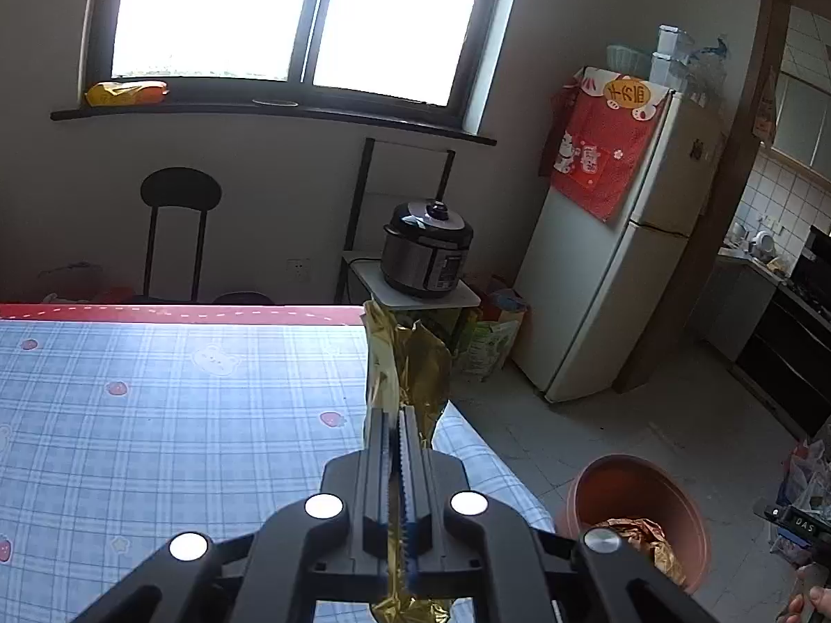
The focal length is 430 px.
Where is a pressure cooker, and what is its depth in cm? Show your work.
Location: (429, 239)
Endpoints: (409, 294), (438, 200)
Size in pixels = √((438 - 409)² + (294 - 200)²) = 98 px
Actual size ≈ 31.5 cm
Depth = focal length · actual size / size in pixels = 430 · 31.5 / 98 = 138.2 cm
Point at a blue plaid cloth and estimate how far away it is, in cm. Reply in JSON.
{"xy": [188, 422], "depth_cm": 43.5}
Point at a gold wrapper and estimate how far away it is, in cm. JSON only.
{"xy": [645, 534], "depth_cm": 47.1}
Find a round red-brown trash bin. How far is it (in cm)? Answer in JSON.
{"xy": [618, 484], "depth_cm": 57.1}
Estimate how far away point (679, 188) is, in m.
1.267
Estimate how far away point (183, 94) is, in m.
1.118
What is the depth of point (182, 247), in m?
1.292
